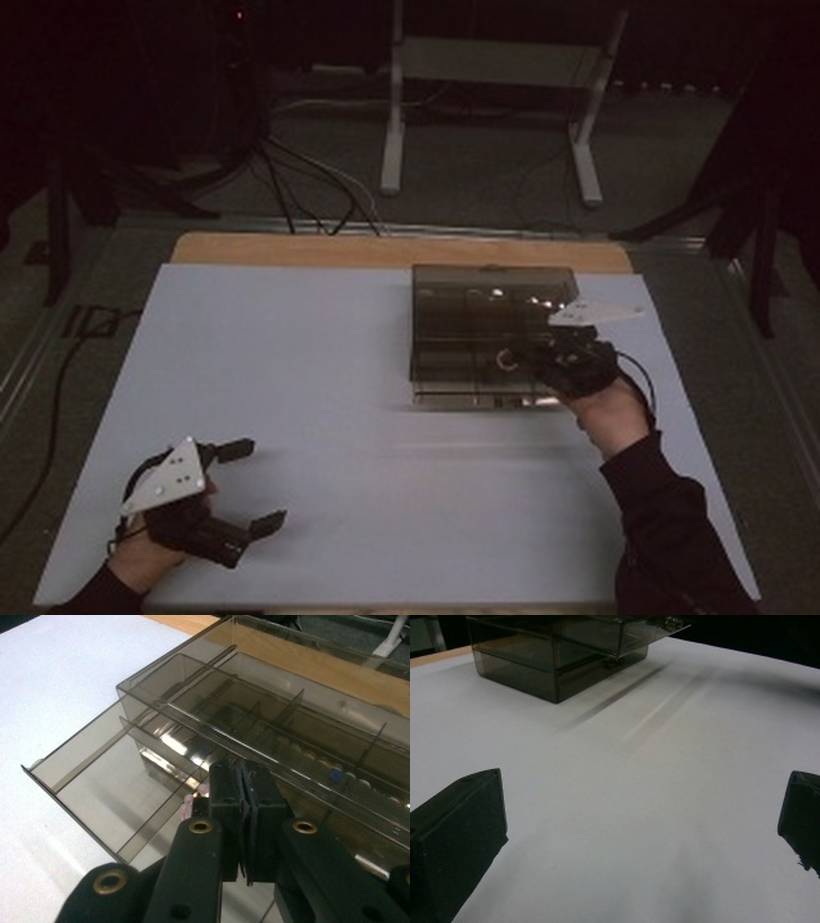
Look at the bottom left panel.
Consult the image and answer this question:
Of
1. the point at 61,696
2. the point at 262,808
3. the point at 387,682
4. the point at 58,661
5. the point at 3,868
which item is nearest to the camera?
the point at 262,808

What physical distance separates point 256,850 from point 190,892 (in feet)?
0.11

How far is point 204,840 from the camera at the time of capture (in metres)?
0.07

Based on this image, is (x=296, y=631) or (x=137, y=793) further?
(x=137, y=793)

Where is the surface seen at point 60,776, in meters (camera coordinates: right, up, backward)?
(-0.091, -0.004, -0.176)

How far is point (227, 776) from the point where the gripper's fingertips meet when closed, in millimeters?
18

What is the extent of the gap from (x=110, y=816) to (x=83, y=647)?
0.30 m

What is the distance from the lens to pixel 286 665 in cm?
24.1

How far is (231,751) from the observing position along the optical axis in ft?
0.48

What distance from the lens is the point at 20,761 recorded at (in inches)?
11.36

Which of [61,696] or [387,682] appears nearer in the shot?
[387,682]

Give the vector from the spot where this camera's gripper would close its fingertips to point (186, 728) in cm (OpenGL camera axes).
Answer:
(-2.1, 3.0, -5.3)

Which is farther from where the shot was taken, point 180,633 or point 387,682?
point 180,633

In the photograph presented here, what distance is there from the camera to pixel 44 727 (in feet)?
1.04

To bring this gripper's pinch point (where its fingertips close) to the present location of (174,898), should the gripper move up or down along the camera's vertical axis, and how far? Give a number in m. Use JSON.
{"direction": "down", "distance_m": 0.017}

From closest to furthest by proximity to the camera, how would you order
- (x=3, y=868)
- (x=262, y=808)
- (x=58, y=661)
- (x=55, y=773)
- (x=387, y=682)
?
1. (x=262, y=808)
2. (x=55, y=773)
3. (x=387, y=682)
4. (x=3, y=868)
5. (x=58, y=661)

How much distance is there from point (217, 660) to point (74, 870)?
0.699 ft

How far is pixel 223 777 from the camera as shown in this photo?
0.09 metres

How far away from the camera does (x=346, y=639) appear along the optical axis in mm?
1477

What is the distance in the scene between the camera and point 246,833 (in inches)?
3.20

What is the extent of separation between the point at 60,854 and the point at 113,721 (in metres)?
0.12

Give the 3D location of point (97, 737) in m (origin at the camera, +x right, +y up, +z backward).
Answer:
(-0.071, 0.021, -0.186)

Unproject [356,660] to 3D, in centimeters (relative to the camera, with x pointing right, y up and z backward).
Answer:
(11.1, 7.9, -20.1)

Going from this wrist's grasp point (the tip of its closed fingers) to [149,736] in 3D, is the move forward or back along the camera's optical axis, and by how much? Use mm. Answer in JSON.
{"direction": "forward", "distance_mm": 82}

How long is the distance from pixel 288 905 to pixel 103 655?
419 millimetres

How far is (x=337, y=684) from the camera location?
0.22 meters

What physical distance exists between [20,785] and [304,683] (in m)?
0.28
